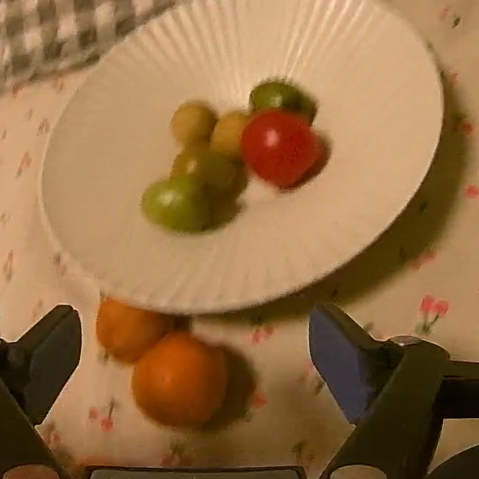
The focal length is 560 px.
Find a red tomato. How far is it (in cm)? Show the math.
Position in the image: (280, 148)
Edge pixels: (251, 118), (307, 174)
Span in the image = sqrt((307 - 251)^2 + (174 - 118)^2) = 79 px
True span ≈ 3.9 cm
Distance from the camera = focal length * true span / span in the image = 560 * 3.9 / 79 = 27.6 cm
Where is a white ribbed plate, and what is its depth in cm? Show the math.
Position in the image: (372, 77)
Edge pixels: (54, 243), (427, 50)
Span in the image = sqrt((427 - 54)^2 + (243 - 50)^2) = 420 px
True span ≈ 20.8 cm
Distance from the camera = focal length * true span / span in the image = 560 * 20.8 / 420 = 27.7 cm
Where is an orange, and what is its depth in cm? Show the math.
Position in the image: (180, 382)
Edge pixels: (138, 361), (223, 402)
Span in the image = sqrt((223 - 138)^2 + (402 - 361)^2) = 94 px
True span ≈ 3.9 cm
Distance from the camera = focal length * true span / span in the image = 560 * 3.9 / 94 = 23.2 cm
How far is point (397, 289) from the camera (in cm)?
23.3
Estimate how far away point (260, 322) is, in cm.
24.7
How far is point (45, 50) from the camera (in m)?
0.41
